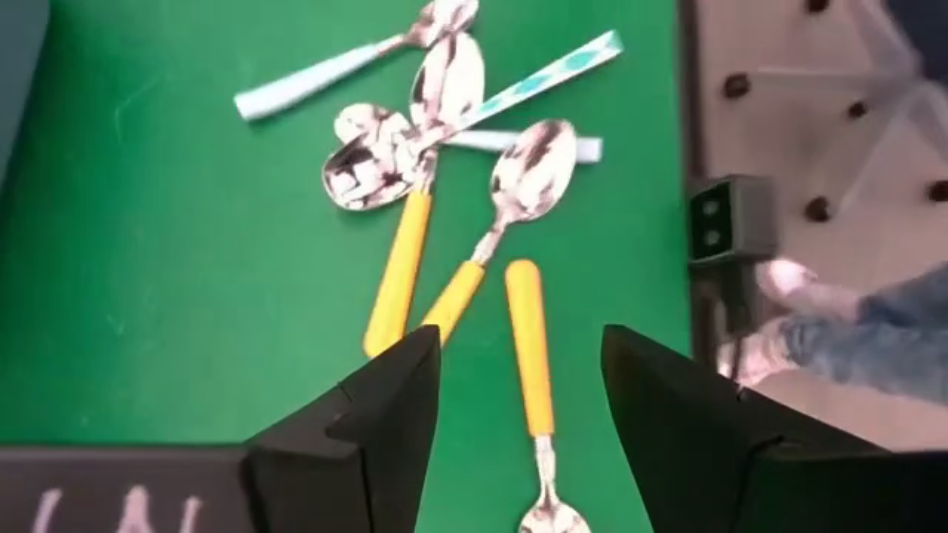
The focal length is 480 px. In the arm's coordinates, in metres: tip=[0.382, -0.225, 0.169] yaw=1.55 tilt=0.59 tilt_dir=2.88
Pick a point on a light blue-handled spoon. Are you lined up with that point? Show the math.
Light blue-handled spoon: pixel (320, 77)
Where the gripper would land: (452, 368)
Offset right in the image ≈ -0.082 m
Offset up in the image ≈ 0.168 m
Image right, in the arm's axes = (cos(yaw), sin(yaw)) = (cos(1.55), sin(1.55)) = (0.021, 1.000)
Image up, in the arm's axes = (-sin(yaw), cos(yaw)) = (-1.000, 0.021)
Move = offset right × image right + offset up × image up = -0.082 × (0.021, 1.000) + 0.168 × (-1.000, 0.021) = (-0.170, -0.078) m
Target = tip + move = (0.382, -0.225) + (-0.170, -0.078) = (0.212, -0.303) m
Length of the move = √((-0.170)² + (-0.078)²) = 0.187 m
Lined up (within 0.02 m)? 0.187 ≥ 0.02, so no
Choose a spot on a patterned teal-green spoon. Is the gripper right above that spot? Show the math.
Patterned teal-green spoon: pixel (548, 74)
Where the gripper would land: (452, 368)
Offset right in the image ≈ 0.054 m
Offset up in the image ≈ 0.176 m
Image right, in the arm's axes = (cos(yaw), sin(yaw)) = (cos(1.55), sin(1.55)) = (0.021, 1.000)
Image up, in the arm's axes = (-sin(yaw), cos(yaw)) = (-1.000, 0.021)
Move = offset right × image right + offset up × image up = 0.054 × (0.021, 1.000) + 0.176 × (-1.000, 0.021) = (-0.175, 0.058) m
Target = tip + move = (0.382, -0.225) + (-0.175, 0.058) = (0.207, -0.167) m
Length of the move = √((-0.175)² + 0.058²) = 0.184 m
Lined up (within 0.02 m)? 0.184 ≥ 0.02, so no
